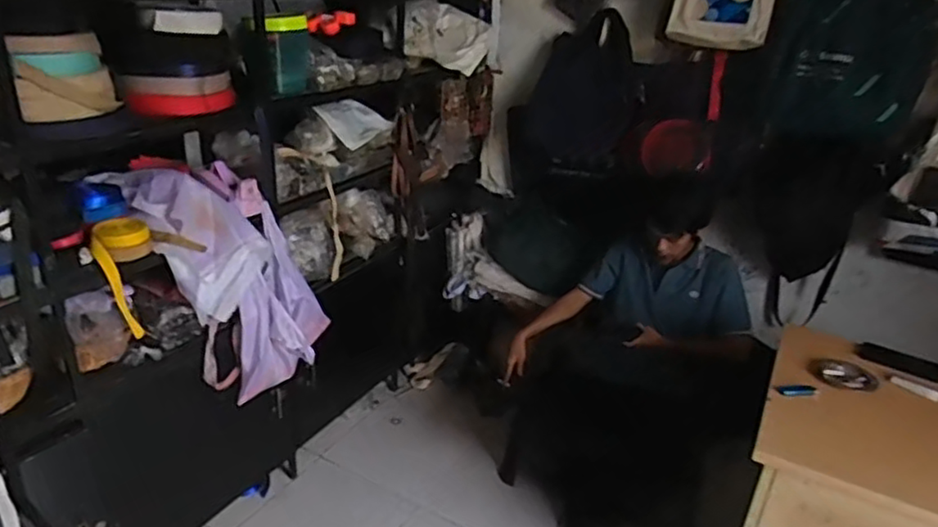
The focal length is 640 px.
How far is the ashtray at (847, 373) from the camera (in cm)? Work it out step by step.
Edges: (808, 367), (878, 382)
Physical size ≈ 16.2 cm
Size in the image = √((878 − 808)² + (382 − 367)²) = 72 px
Depth = focal length × physical size / size in the image = 640 × 16.2 / 72 = 144.0 cm
